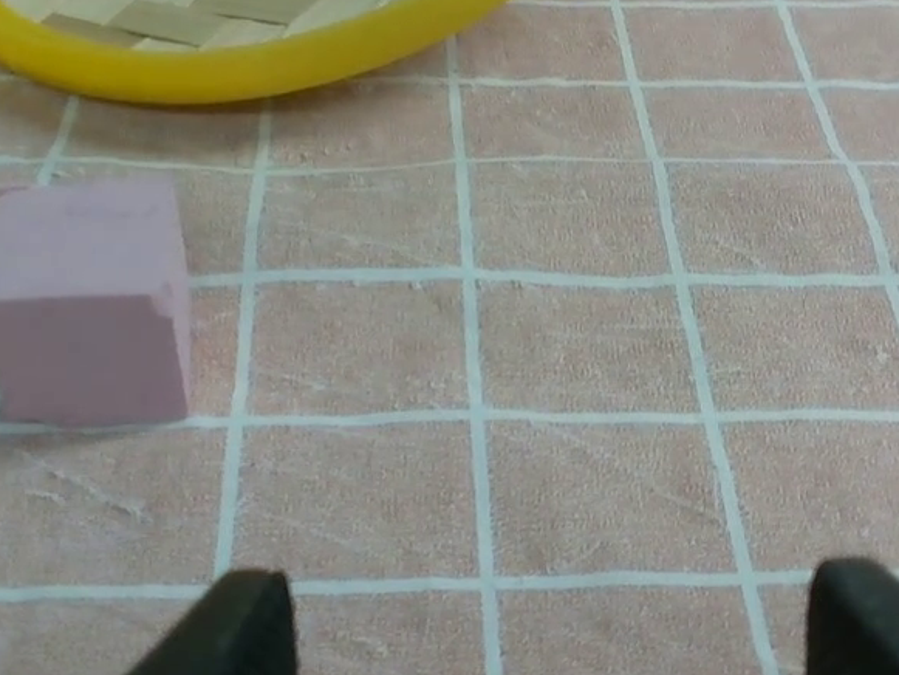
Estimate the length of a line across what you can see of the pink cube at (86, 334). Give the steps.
True size ~ 4.7 cm
Endpoints: (77, 185), (92, 426)
Size in the image = sqrt((92 - 77)**2 + (426 - 185)**2) = 241 px
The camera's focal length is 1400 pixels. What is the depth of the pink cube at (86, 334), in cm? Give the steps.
Distance = focal length * true size / size in the image = 1400 * 4.7 / 241 = 27.3 cm
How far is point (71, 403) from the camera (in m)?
0.27
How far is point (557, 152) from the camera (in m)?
0.35
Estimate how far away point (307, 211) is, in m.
0.33
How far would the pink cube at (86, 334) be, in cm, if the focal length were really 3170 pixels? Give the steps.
Distance = focal length * true size / size in the image = 3170 * 4.7 / 241 = 61.8 cm
